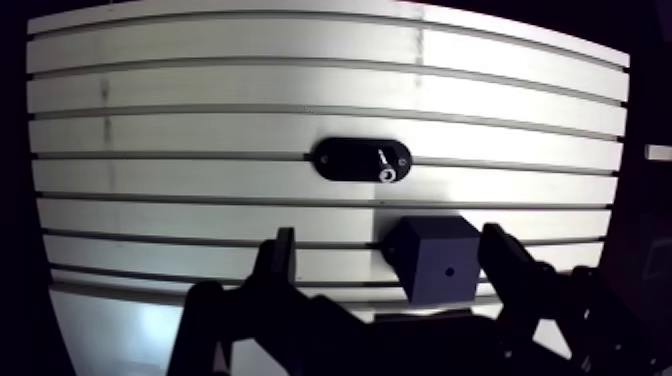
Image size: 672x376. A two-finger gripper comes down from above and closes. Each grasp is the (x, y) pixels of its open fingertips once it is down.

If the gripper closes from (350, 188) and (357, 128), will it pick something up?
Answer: Yes

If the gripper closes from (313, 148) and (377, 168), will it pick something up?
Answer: No

